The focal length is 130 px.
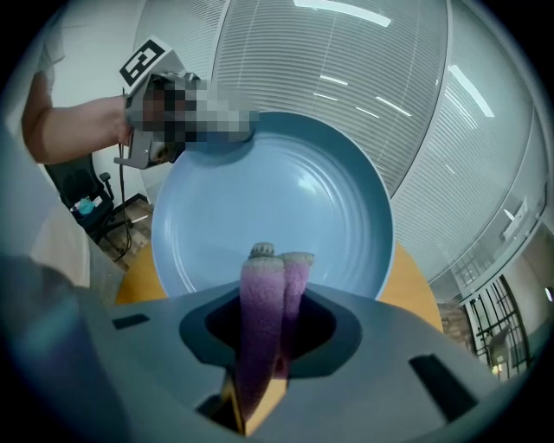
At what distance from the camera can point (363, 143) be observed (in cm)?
48.0

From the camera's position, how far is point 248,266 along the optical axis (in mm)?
74

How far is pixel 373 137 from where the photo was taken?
447mm

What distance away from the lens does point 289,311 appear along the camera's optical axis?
0.073 m

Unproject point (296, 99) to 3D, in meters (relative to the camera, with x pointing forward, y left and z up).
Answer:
(0.459, -0.095, 0.526)

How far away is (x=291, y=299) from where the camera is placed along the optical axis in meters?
0.074

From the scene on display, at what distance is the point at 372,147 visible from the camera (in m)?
0.474

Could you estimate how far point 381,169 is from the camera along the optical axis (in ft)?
1.680

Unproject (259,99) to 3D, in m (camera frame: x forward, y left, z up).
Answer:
(0.496, 0.076, 0.572)

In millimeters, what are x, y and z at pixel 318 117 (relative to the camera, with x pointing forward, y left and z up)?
(480, -191, 449)

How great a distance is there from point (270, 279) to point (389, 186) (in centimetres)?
78.1

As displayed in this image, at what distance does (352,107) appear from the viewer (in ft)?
1.335

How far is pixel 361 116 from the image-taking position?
41.5cm
